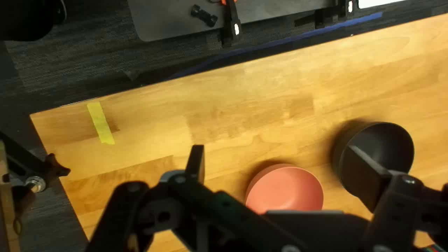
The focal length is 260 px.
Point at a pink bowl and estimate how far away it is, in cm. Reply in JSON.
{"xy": [285, 189], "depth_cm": 59.8}
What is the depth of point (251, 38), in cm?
130.8
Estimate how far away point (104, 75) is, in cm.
125.6
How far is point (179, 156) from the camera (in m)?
0.546
